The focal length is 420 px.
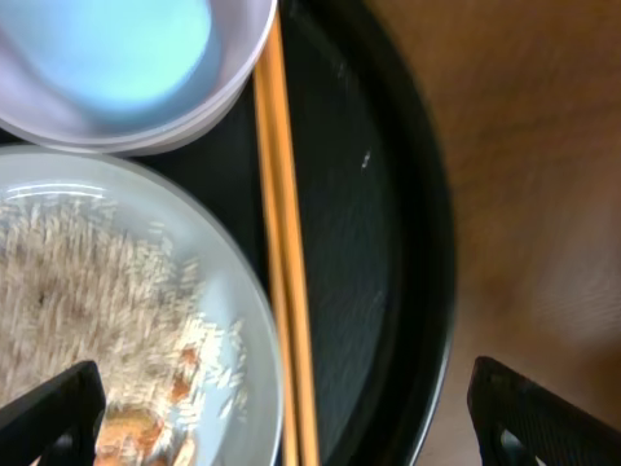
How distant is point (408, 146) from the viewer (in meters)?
0.183

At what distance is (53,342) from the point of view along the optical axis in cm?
15.9

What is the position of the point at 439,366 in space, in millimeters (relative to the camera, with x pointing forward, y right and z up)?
(169, 51, -53)

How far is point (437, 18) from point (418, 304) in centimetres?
13.8

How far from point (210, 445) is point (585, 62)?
0.813 feet

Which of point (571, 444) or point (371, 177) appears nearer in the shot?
point (571, 444)

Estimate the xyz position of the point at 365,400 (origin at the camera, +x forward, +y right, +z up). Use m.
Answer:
(0.182, 0.024, -0.072)

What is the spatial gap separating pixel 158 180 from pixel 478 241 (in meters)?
0.143

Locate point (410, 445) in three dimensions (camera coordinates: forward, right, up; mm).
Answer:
(168, 40, -84)

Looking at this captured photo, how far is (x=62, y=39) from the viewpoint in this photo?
4.68 inches

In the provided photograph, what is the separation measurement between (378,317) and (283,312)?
0.137 ft

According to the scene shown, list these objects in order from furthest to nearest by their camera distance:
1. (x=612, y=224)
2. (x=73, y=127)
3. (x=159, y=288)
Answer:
(x=612, y=224) → (x=159, y=288) → (x=73, y=127)

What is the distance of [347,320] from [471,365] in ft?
0.198

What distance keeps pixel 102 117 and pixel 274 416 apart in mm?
131

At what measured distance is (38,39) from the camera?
0.121 m

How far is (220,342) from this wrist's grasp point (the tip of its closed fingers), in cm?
8.6

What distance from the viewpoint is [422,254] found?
0.181 meters

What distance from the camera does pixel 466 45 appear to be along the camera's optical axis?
206 mm

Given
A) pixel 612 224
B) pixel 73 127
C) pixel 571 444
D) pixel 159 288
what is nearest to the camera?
pixel 571 444

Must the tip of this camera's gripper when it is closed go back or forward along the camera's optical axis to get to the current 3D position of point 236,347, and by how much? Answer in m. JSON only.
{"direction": "forward", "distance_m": 0.079}

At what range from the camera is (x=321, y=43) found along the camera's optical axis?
0.637ft

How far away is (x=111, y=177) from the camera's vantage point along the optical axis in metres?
0.163

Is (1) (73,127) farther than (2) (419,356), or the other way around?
(2) (419,356)

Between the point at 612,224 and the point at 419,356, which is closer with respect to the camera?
the point at 419,356

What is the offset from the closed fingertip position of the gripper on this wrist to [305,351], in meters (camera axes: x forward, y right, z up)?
(0.083, 0.004, -0.016)

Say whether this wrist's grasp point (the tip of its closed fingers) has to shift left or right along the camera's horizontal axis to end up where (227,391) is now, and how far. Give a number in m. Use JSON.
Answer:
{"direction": "left", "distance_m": 0.029}

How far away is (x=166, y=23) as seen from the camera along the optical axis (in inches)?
5.16
